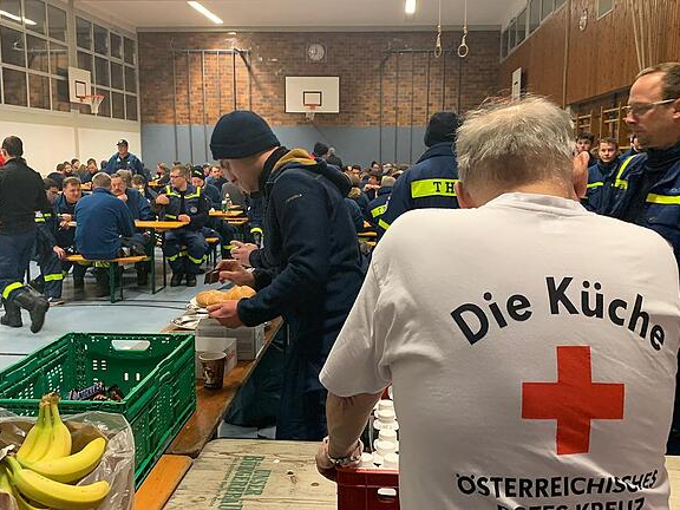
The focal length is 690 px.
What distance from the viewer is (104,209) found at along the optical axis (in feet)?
23.5

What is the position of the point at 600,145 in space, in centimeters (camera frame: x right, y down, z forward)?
(271, -114, 710)

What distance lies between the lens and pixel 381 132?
17293mm

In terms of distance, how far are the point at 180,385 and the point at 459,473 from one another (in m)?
1.12

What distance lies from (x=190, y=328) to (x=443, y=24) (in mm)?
15083

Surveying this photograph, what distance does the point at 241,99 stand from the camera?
1739 centimetres

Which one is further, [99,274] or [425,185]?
[99,274]

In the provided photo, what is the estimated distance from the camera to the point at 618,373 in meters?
0.99

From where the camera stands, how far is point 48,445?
1.32 meters

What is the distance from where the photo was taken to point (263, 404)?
150 inches

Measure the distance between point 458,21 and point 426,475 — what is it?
54.3ft

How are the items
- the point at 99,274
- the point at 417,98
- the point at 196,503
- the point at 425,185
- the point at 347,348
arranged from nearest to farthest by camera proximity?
the point at 347,348 < the point at 196,503 < the point at 425,185 < the point at 99,274 < the point at 417,98

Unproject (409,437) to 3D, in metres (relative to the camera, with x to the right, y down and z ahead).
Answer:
(0.11, 0.28, 1.06)

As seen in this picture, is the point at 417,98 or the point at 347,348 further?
the point at 417,98

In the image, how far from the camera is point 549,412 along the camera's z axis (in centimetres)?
97

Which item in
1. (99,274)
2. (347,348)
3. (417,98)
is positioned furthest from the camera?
(417,98)

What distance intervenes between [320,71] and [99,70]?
5.23m

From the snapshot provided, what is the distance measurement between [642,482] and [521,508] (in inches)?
7.8

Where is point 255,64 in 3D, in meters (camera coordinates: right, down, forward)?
(-2.10, -4.76, 17.22)

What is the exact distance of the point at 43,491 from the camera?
117 cm

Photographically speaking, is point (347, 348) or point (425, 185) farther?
point (425, 185)

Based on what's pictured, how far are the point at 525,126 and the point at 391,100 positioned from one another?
54.2 feet

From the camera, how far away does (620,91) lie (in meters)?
8.69
